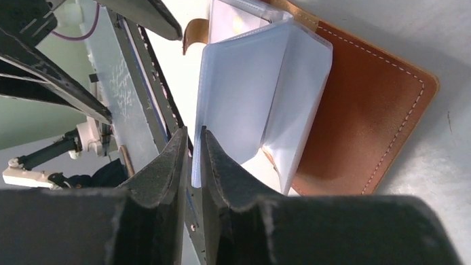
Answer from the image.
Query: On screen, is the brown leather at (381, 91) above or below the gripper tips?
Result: The brown leather at (381, 91) appears above the gripper tips in the frame.
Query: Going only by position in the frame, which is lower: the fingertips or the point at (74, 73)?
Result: In the frame, the fingertips appear lower than the point at (74, 73).
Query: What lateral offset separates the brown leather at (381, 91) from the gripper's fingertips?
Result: The off-center distance of the brown leather at (381, 91) from the gripper centerline is 80 mm right.
